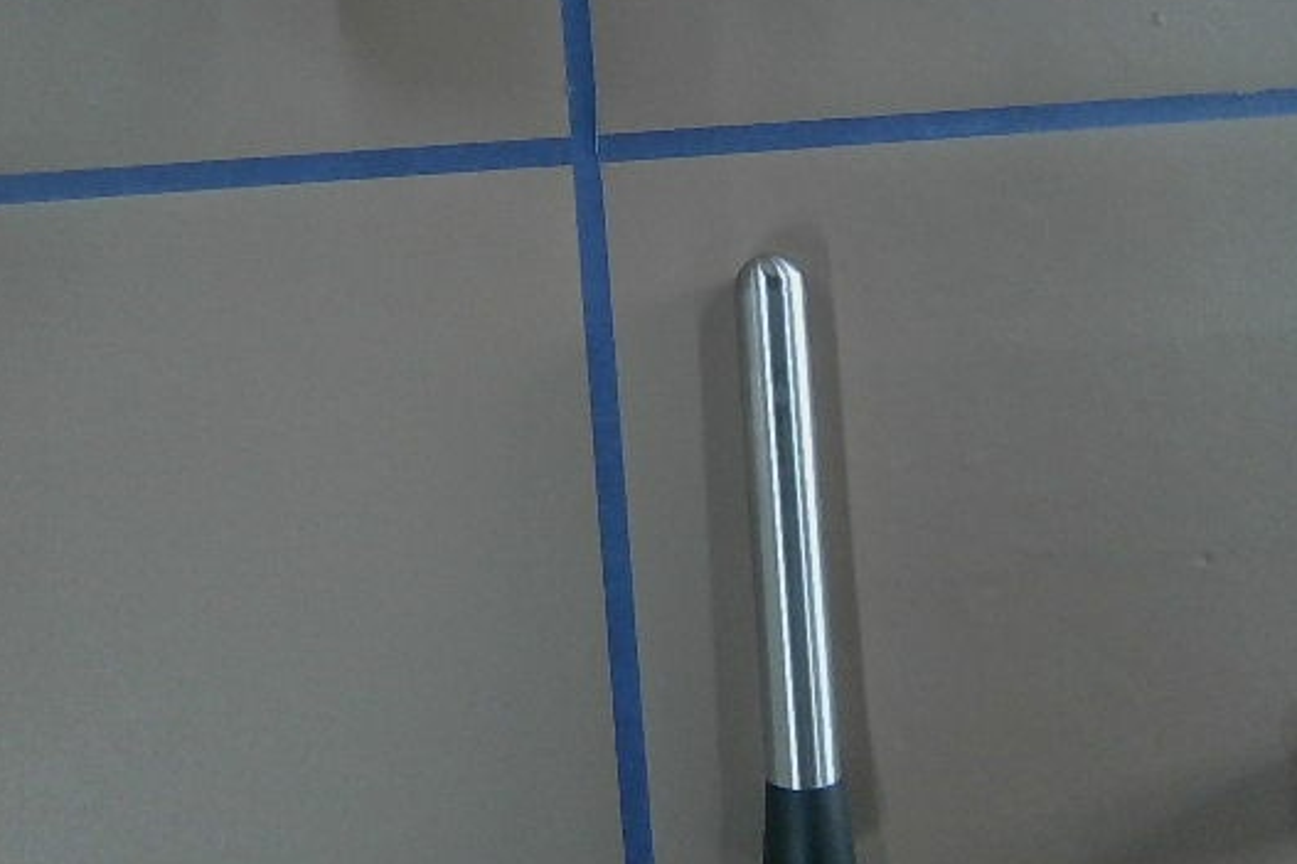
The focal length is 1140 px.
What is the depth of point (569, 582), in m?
0.39
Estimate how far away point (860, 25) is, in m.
0.40
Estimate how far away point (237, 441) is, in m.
0.38
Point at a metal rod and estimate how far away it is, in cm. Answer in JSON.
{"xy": [771, 291], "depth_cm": 37.9}
